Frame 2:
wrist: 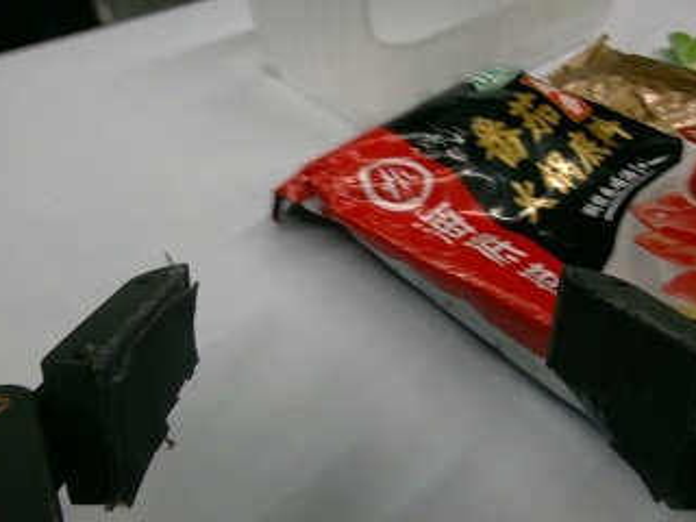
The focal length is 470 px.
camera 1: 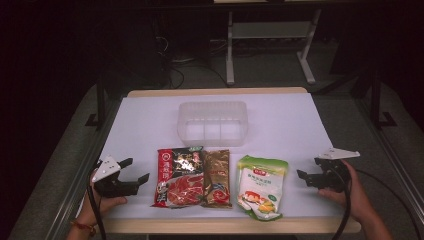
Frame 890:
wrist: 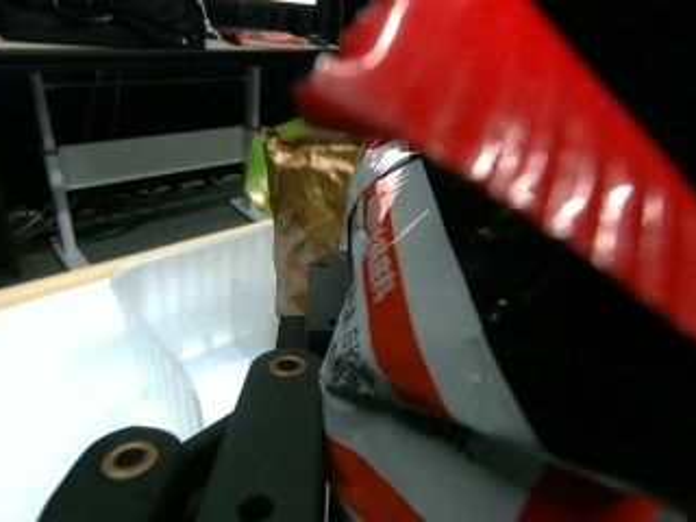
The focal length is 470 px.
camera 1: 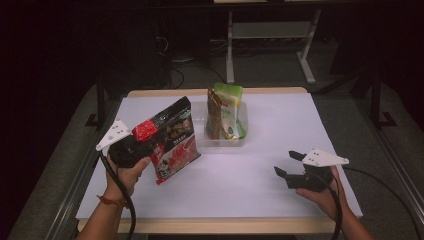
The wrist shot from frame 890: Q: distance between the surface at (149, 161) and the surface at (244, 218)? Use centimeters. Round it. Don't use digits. forty-seven centimetres
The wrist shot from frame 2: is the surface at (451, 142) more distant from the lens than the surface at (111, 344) yep
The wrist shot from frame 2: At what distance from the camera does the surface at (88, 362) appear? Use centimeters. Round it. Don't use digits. six centimetres
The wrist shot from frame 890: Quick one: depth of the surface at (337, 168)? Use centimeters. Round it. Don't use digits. twenty-eight centimetres
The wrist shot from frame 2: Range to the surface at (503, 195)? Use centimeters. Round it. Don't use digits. eighteen centimetres
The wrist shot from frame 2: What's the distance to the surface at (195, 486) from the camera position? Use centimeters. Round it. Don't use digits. thirteen centimetres
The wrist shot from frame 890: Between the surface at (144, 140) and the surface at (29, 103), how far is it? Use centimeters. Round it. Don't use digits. thirty-six centimetres
